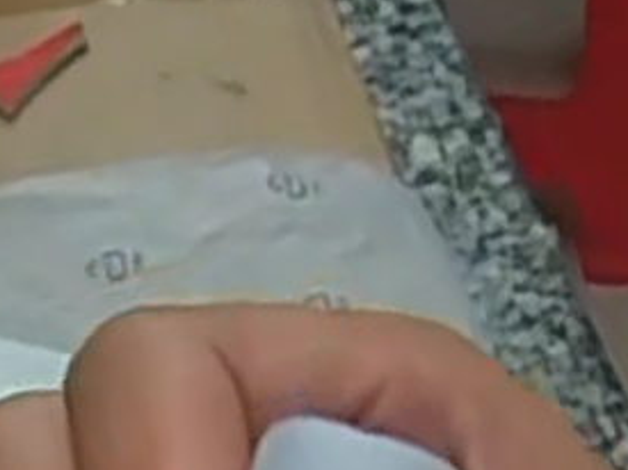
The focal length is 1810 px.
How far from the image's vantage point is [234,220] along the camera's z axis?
0.396 metres

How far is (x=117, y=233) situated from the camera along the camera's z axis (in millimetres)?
391

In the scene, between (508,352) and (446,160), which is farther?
(446,160)

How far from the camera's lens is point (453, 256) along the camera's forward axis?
1.366 ft

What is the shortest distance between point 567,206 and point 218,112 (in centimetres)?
121.6

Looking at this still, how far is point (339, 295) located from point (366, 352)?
0.206 metres

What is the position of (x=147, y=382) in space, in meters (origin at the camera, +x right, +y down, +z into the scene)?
(-0.015, 0.013, 0.164)

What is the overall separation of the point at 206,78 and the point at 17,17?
2.49 inches

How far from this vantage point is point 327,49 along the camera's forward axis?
494mm

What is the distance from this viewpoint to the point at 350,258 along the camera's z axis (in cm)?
39.6

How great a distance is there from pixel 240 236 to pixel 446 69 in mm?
114

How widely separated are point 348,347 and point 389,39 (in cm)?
32.7

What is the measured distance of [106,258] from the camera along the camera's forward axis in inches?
15.20

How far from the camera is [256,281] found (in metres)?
0.392

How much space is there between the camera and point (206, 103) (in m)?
0.461

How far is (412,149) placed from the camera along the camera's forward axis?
0.457m

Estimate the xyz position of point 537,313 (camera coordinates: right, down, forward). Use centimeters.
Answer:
(4.9, 1.7, 40.3)

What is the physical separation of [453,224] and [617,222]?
1321 millimetres

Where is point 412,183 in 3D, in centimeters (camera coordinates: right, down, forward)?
(2.4, -1.3, 44.4)
